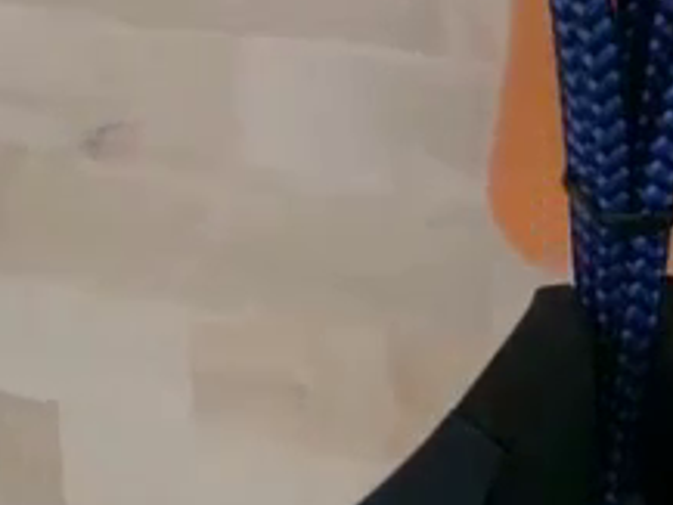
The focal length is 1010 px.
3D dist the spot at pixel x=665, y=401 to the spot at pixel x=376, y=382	259 millimetres
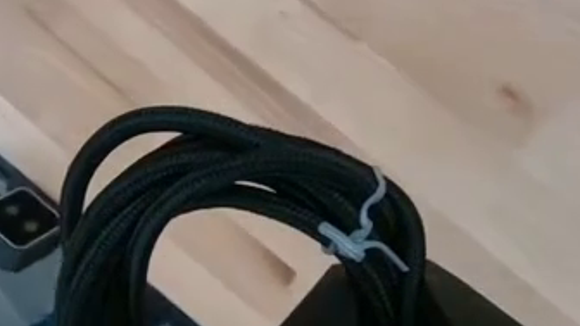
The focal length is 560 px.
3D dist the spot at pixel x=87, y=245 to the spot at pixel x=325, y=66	213 millimetres
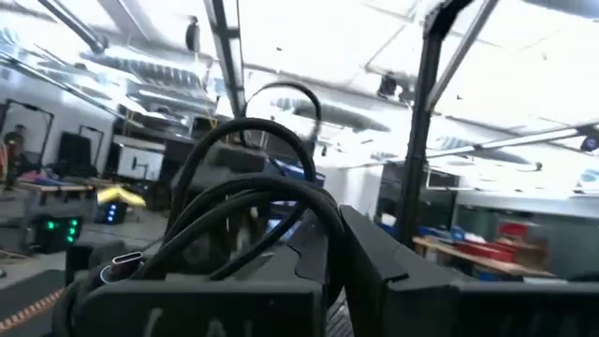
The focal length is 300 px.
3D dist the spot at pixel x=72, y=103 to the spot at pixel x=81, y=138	574 millimetres
